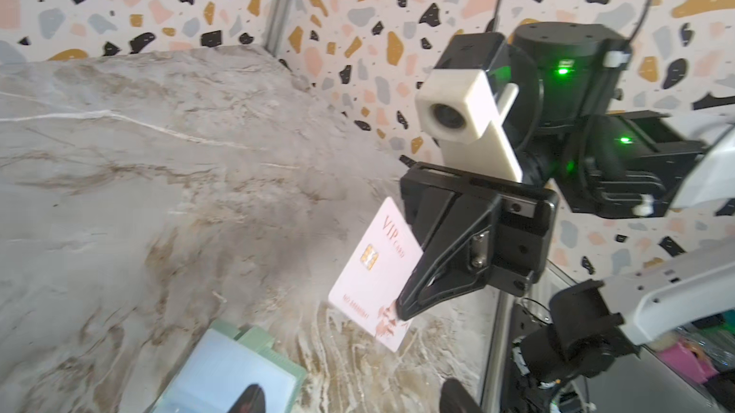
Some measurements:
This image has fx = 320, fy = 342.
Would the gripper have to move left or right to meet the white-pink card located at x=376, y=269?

right

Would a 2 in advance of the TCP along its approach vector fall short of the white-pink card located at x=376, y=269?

yes

